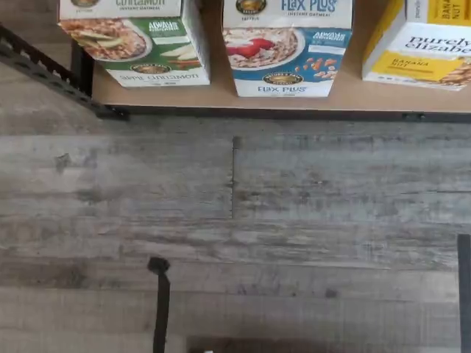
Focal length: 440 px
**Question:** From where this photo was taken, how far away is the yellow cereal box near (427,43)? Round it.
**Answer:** Roughly 46 cm

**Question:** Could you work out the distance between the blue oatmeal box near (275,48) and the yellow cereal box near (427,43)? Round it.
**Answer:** Roughly 16 cm

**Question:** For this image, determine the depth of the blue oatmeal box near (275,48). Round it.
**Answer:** Roughly 47 cm

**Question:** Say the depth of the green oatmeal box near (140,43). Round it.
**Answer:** Roughly 48 cm

